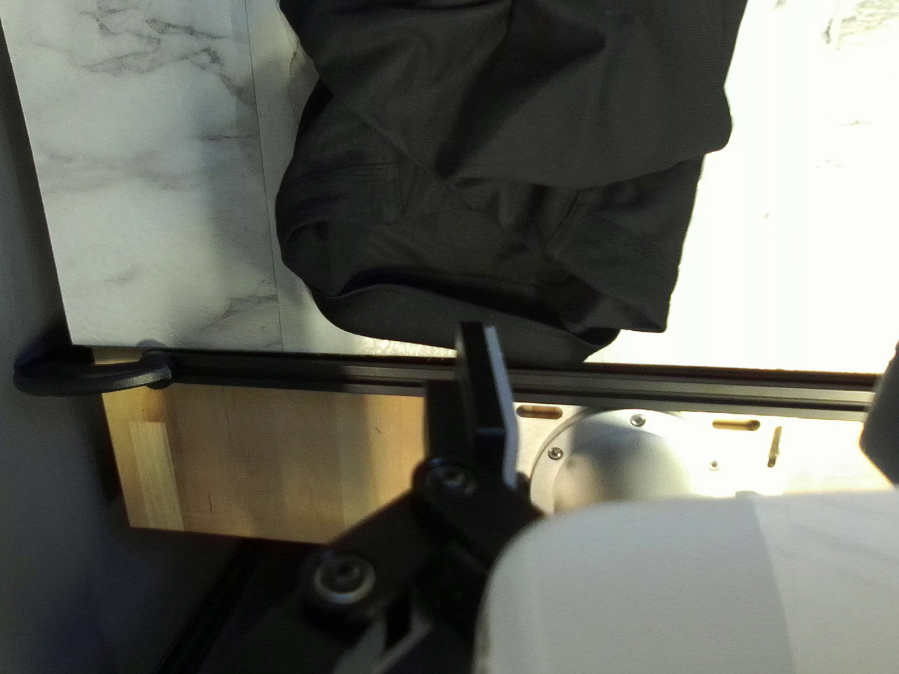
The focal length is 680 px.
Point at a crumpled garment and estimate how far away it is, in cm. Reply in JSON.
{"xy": [510, 162], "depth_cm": 33.9}
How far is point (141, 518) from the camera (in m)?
0.55
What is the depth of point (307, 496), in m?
0.51
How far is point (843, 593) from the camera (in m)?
0.07
